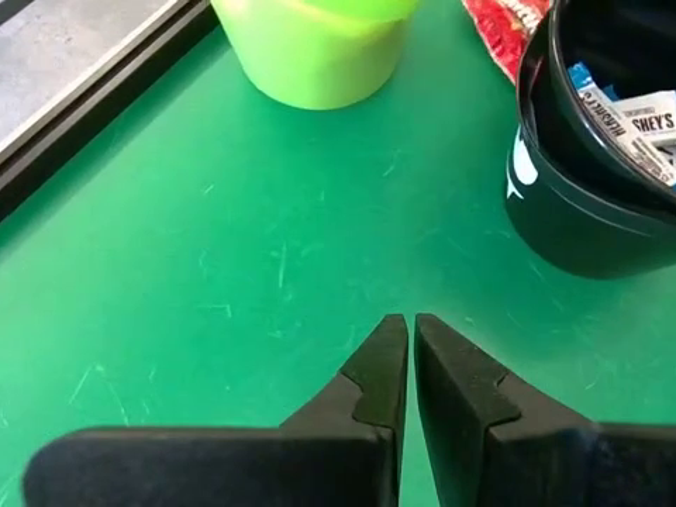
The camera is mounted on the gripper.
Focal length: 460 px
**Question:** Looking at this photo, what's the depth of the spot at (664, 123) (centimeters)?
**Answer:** 22.9cm

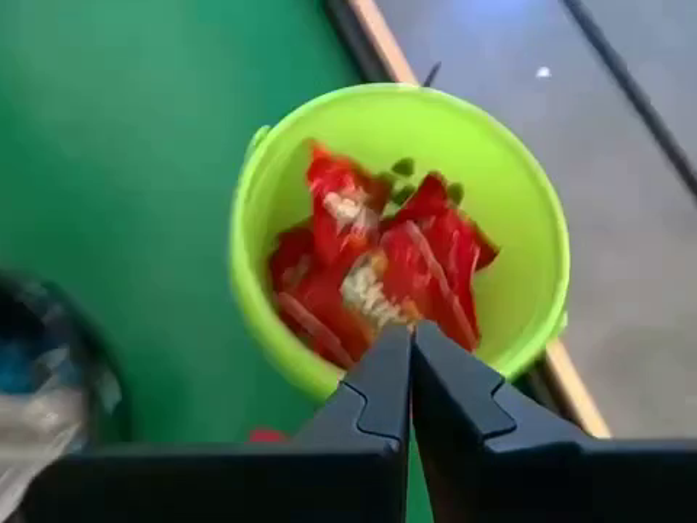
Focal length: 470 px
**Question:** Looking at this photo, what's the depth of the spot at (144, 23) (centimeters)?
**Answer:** 35.8cm

